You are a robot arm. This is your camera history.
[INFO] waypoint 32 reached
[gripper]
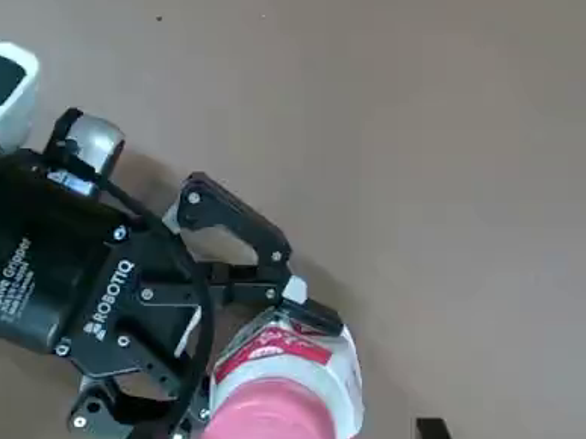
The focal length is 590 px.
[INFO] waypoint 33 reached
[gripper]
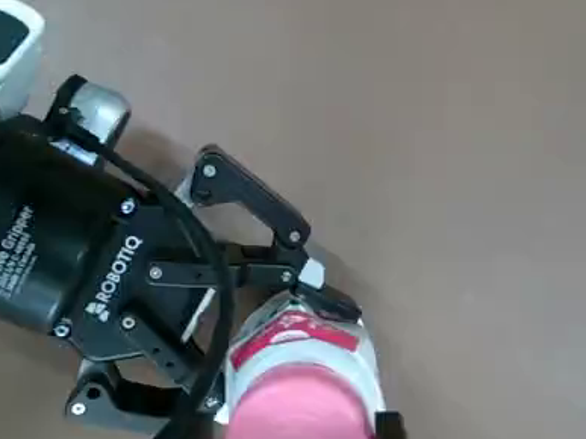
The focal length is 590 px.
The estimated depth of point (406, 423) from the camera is 34.6 cm.
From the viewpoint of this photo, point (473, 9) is 37.1 cm away.
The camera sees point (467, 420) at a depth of 34.5 cm.
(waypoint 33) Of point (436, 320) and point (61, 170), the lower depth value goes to point (61, 170).
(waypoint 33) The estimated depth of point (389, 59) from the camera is 36.9 cm.
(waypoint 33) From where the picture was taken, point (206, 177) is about 24.5 cm away.
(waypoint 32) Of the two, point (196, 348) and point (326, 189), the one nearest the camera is point (196, 348).
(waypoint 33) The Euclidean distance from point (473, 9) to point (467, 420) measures 25.7 cm.
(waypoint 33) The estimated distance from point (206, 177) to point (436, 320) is 18.1 cm.
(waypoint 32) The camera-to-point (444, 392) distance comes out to 36.2 cm.
